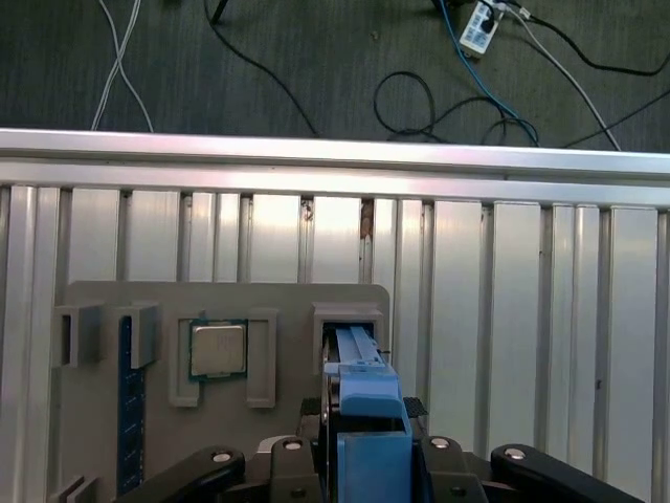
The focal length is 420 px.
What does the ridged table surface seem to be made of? It seems to be made of silvery metal, probably aluminium.
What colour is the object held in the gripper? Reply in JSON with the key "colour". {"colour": "blue"}
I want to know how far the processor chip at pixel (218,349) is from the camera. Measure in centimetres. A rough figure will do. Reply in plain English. Relative to the camera, the processor chip at pixel (218,349) sits at a depth of 25 centimeters.
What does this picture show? A robot gripper holds an object at a slot in a fixture with a processor chip and a memory-stick-like part, on a ridged surface with cables on the floor beyond.
